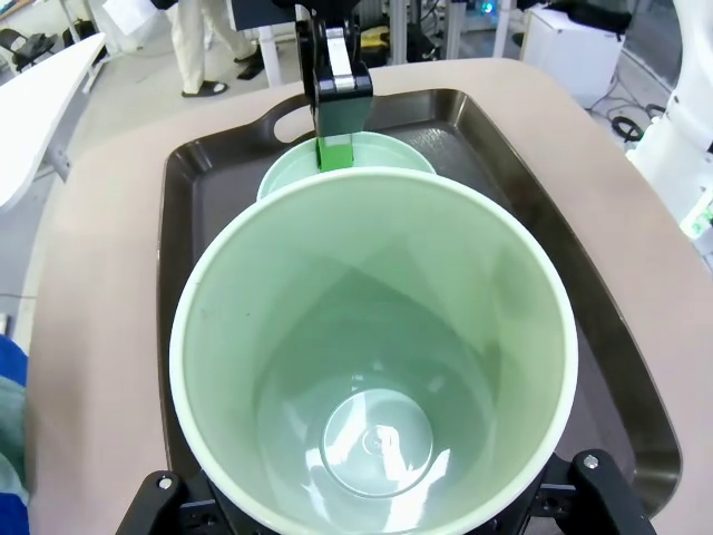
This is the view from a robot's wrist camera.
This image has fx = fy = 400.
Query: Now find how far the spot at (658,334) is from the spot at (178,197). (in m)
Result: 0.40 meters
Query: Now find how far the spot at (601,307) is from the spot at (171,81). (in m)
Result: 2.81 meters
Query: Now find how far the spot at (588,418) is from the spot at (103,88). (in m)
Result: 3.37 meters
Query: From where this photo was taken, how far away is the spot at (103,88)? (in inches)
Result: 95 inches
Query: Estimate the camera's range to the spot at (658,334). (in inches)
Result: 10 inches
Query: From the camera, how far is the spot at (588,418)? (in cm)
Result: 21 centimeters
